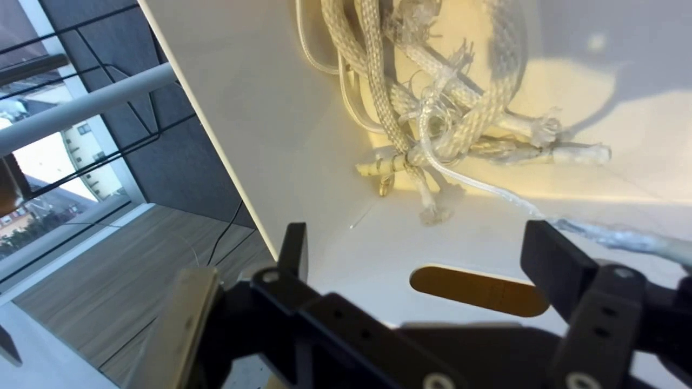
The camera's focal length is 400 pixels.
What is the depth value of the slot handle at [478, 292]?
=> about 27.9 cm
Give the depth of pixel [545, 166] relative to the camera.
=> about 30.9 cm
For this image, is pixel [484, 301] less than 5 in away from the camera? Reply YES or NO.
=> NO
